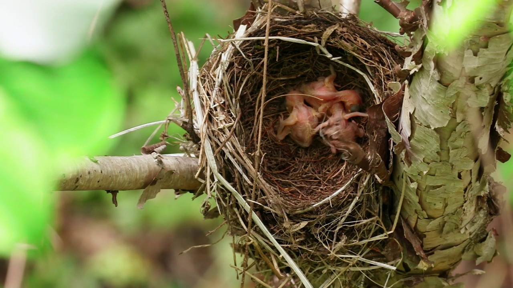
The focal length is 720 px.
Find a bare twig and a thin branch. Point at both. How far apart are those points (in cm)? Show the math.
Bare twig: at (128, 173), depth ≈ 46.3 cm
Thin branch: at (259, 135), depth ≈ 47.4 cm
Offset across the image ≈ 8.8 cm
Depth offset = 47.4 - 46.3 = 1.1 cm
Total distance = sqrt(offset across the image^2 + depth offset^2) = sqrt(8.8^2 + 1.1^2) = 8.9 cm
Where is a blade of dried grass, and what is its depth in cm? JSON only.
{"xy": [332, 195], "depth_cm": 51.9}
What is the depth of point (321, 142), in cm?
60.3
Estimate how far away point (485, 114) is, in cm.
41.7
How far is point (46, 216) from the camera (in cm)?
24.3
